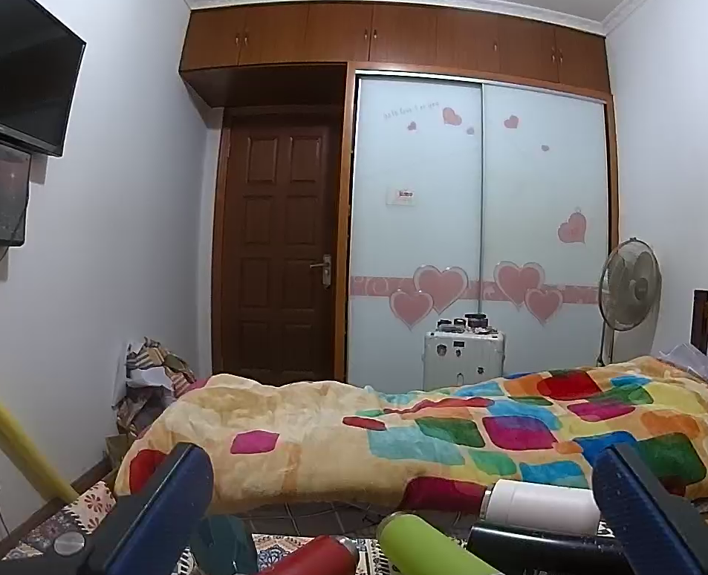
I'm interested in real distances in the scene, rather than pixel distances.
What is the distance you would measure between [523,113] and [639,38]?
83.3cm

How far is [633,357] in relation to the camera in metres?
2.069

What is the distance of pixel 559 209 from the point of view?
2.320 meters

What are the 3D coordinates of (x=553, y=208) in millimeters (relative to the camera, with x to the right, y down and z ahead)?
(1089, -450, 2322)

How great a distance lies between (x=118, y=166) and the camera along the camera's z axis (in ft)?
6.037

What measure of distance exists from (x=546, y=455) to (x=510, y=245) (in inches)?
65.22

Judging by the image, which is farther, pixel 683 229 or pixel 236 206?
pixel 236 206

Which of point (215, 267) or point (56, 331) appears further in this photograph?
point (215, 267)

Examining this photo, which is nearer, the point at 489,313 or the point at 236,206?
the point at 489,313

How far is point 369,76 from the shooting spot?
7.743 ft

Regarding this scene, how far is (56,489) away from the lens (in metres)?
1.215

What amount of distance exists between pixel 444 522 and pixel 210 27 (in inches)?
108.59

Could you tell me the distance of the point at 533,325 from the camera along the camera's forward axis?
2.325m

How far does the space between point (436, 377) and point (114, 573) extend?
199.3cm

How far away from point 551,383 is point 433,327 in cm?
113.5

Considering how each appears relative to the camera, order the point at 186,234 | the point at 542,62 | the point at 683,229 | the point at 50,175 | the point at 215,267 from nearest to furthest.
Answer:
the point at 50,175, the point at 683,229, the point at 542,62, the point at 186,234, the point at 215,267

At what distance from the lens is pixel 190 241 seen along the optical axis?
2826 millimetres

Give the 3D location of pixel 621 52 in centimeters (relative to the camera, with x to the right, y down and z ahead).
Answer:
(150.8, -141.7, 207.5)

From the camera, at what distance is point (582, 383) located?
120.3 cm

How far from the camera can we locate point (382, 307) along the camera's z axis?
2.386 m

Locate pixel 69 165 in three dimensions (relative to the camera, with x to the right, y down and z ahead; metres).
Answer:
(-1.089, -0.472, 1.447)

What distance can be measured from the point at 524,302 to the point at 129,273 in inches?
79.62

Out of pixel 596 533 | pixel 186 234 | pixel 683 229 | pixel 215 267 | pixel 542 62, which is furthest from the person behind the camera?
pixel 215 267
